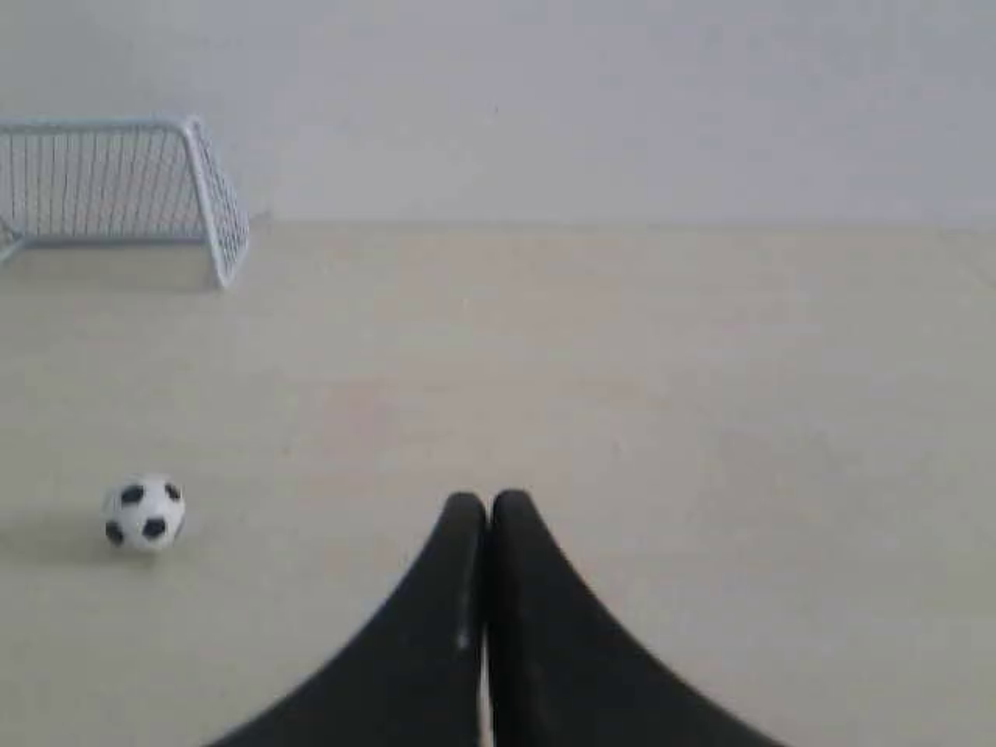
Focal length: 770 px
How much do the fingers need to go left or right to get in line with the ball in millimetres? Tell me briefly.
Approximately 152 mm left.
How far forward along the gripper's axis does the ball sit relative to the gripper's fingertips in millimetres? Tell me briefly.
194 mm more.
